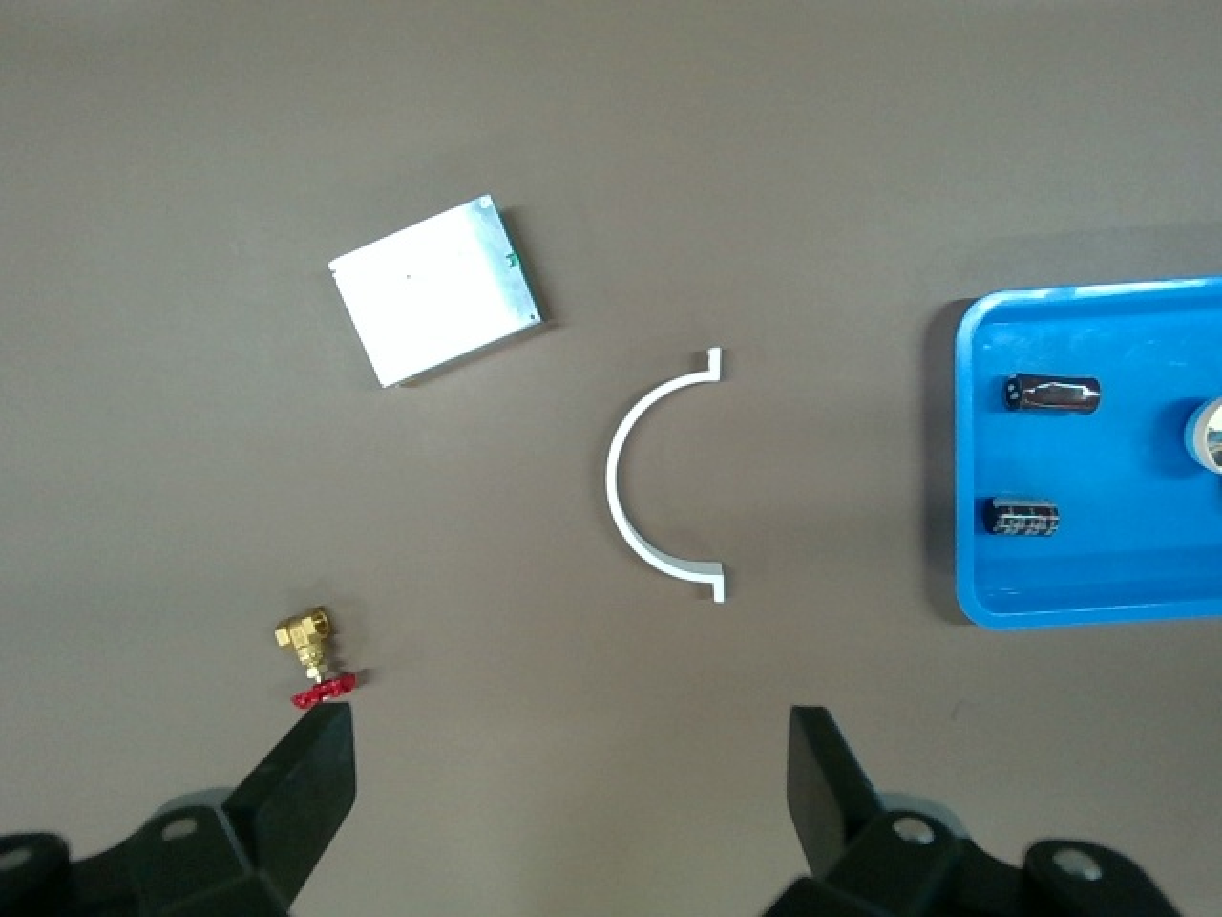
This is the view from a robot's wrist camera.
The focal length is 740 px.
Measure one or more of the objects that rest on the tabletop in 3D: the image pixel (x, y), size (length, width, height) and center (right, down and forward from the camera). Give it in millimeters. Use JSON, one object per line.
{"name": "brass valve", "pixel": [306, 635], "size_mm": [58, 37, 22], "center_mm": [-251, 152, 609]}

